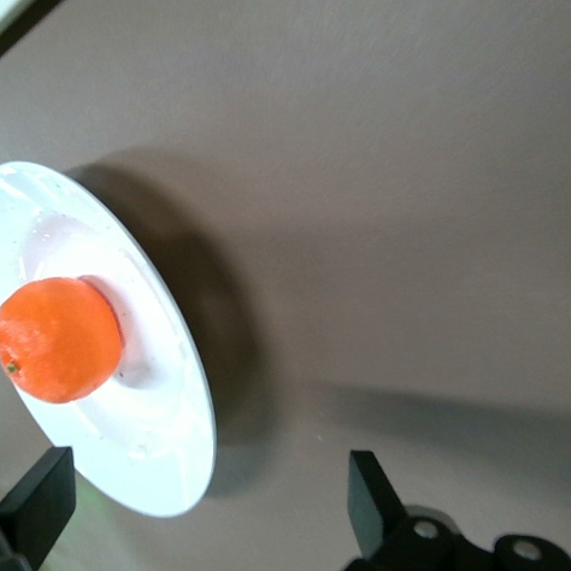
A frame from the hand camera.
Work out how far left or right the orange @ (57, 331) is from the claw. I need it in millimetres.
About 88mm to the left.
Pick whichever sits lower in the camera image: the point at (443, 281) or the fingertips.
In the camera image, the fingertips appear lower than the point at (443, 281).
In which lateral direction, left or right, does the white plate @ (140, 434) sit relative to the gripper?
Left, judging by the image.
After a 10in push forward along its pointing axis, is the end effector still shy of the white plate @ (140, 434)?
No
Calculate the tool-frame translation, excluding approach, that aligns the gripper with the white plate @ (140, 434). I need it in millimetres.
Move the gripper 55mm to the left and 46mm down.
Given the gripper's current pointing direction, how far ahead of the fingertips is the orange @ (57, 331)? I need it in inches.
3.4in from the fingertips.
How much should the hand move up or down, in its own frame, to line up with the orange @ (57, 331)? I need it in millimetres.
The gripper's vertical error to the orange @ (57, 331), expressed in its own frame, is 28mm up.
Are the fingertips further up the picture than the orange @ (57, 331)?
No.
